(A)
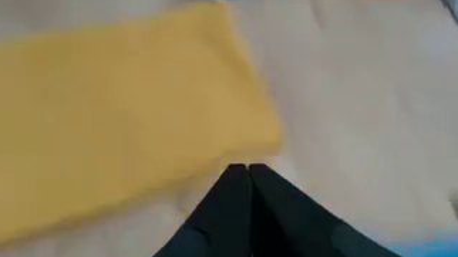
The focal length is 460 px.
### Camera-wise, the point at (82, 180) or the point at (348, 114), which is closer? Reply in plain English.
Of the point at (348, 114) and the point at (82, 180), the one nearer the lens is the point at (82, 180).

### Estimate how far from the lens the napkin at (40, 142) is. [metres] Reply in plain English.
The camera is separated from the napkin at (40, 142) by 0.232 m.

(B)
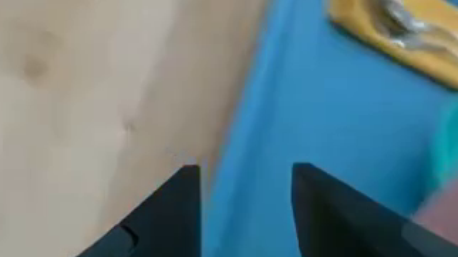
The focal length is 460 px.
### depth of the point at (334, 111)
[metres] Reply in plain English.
Measured from the camera, the point at (334, 111) is 0.271 m away.

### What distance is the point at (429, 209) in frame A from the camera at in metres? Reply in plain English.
The scene depth at the point at (429, 209) in frame A is 0.271 m.

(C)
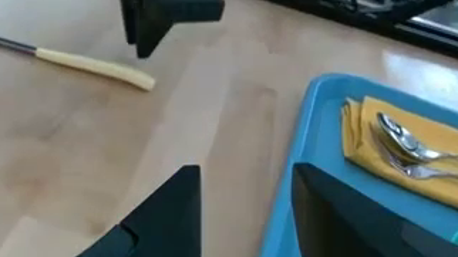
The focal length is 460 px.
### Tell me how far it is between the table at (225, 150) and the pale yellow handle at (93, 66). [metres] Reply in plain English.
The real-world distance between the table at (225, 150) and the pale yellow handle at (93, 66) is approximately 0.140 m.

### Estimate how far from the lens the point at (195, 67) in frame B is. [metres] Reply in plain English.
Seen from the camera, the point at (195, 67) in frame B lies at a depth of 0.246 m.

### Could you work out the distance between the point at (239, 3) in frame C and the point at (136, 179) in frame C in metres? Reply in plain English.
The actual distance between the point at (239, 3) in frame C and the point at (136, 179) in frame C is close to 0.423 m.

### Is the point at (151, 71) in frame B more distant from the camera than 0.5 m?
No

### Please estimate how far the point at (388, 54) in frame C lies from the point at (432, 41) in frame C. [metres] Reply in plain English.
From the point at (388, 54) in frame C to the point at (432, 41) in frame C it is 0.114 m.

